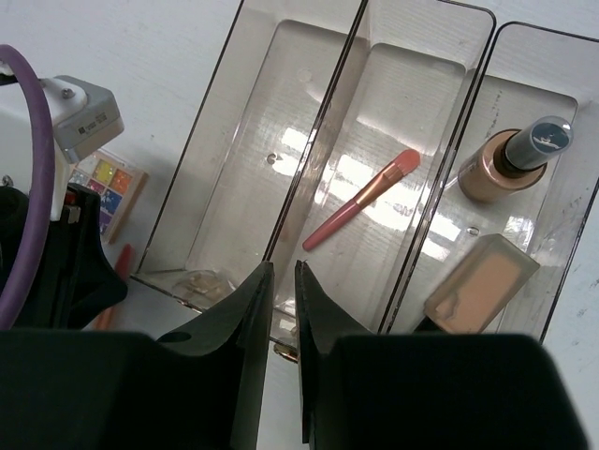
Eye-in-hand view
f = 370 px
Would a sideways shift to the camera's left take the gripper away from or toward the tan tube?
away from

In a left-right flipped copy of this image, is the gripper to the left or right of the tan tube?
right

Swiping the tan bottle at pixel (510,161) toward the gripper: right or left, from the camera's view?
left

